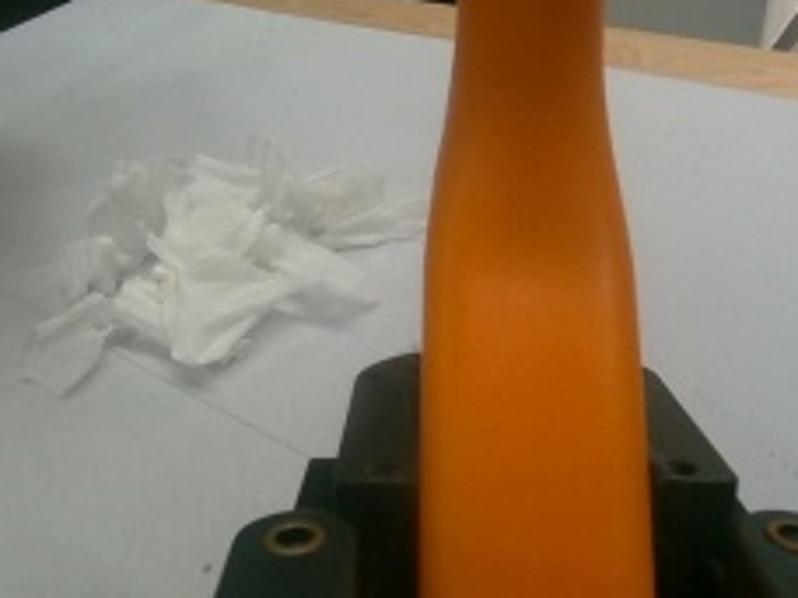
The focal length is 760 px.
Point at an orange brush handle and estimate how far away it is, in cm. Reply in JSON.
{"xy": [533, 519], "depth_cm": 7.2}
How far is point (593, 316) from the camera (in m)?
0.08
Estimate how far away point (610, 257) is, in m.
0.08
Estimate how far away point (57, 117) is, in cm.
45.7
